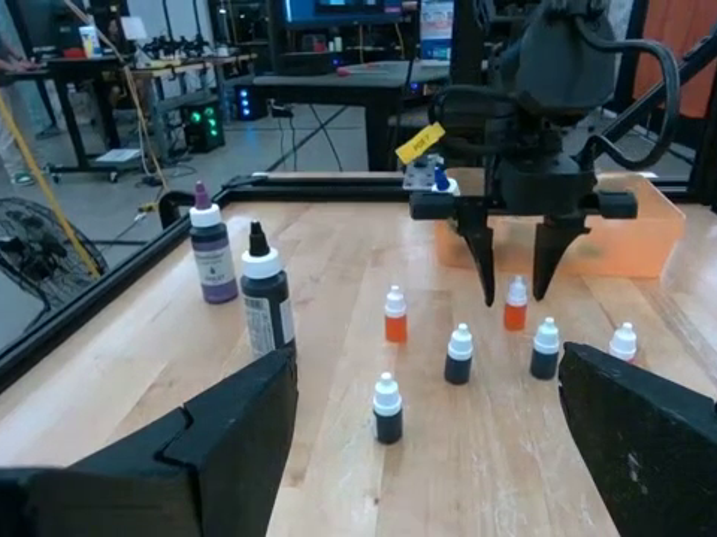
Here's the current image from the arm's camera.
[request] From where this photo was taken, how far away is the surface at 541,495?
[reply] approximately 26.9 cm
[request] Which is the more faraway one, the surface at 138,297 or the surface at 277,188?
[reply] the surface at 277,188
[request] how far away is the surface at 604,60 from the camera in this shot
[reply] approximately 29.6 cm
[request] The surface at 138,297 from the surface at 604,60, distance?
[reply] approximately 47.3 cm
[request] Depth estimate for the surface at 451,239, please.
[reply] approximately 51.8 cm
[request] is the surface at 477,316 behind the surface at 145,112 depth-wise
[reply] no
